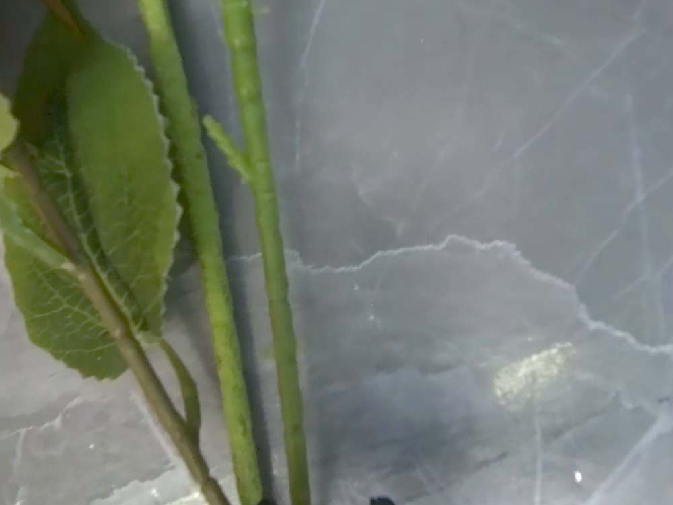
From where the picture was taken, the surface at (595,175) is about 10 cm away.
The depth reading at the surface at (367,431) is 11 cm.
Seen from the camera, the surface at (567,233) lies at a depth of 11 cm.
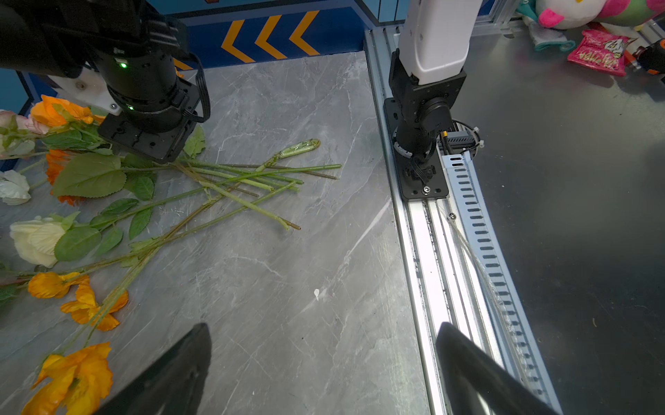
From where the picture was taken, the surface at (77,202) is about 40 cm away.
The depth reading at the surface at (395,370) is 28 cm.
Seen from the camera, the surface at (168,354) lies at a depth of 7 cm.
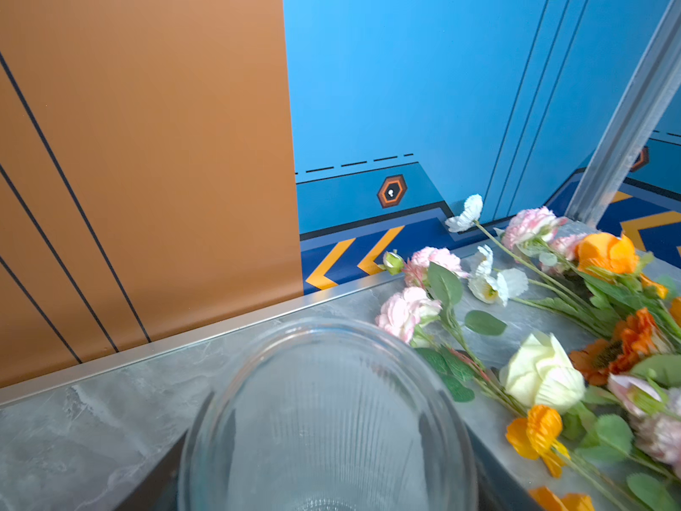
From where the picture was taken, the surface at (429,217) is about 45 cm away.
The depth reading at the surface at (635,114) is 50 cm.
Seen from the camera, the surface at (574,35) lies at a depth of 39 cm.
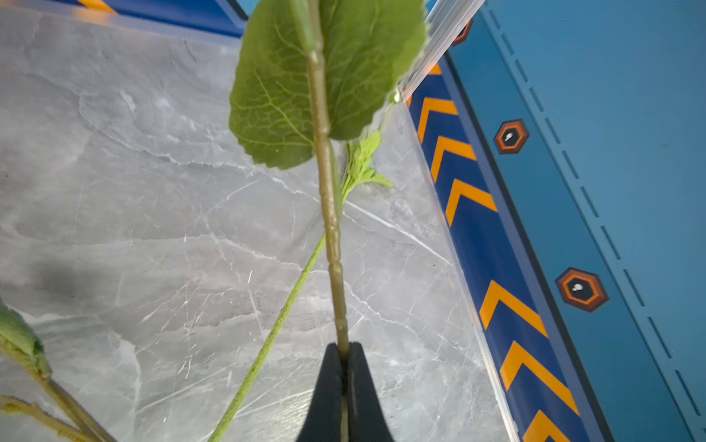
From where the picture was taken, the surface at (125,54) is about 28 cm away.
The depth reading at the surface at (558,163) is 30 cm.
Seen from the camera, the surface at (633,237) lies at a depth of 25 cm.
